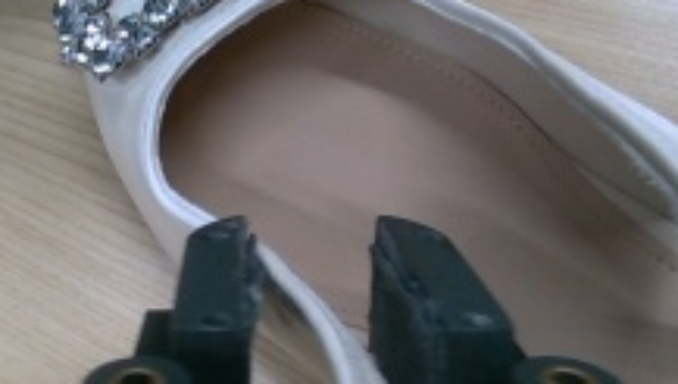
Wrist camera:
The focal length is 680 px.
The z-distance from the camera to the spot at [64, 323] is 6.0 in.
Along the camera's viewing axis, the spot at [601, 351] is 4.8 in out.
In camera coordinates, the spot at [285, 45] has a depth of 6.9 in.
The spot at [329, 198] is at a depth of 6.2 in.
Of the two, the spot at [304, 373] and the spot at [645, 76], the one nearest the camera is the spot at [304, 373].
In the real scene, the spot at [601, 351] and the spot at [64, 323] are separated by 4.5 in, point to point.
From the lens, the spot at [132, 60] is about 5.5 in away.
